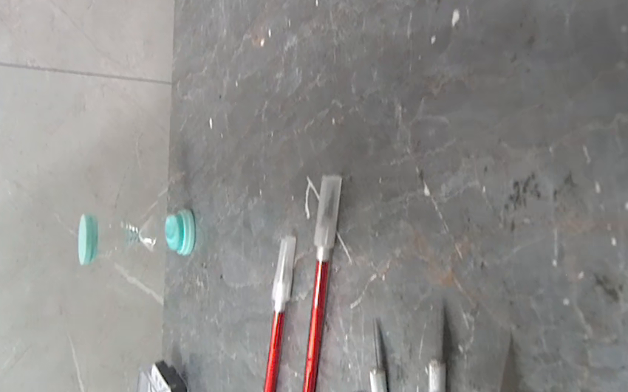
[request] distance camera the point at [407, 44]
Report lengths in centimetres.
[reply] 24.6
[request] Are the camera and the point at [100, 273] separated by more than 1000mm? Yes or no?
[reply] No
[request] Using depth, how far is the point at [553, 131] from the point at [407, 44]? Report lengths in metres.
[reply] 0.098
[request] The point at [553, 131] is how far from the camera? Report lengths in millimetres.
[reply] 174
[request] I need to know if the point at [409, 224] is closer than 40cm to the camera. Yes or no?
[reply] Yes
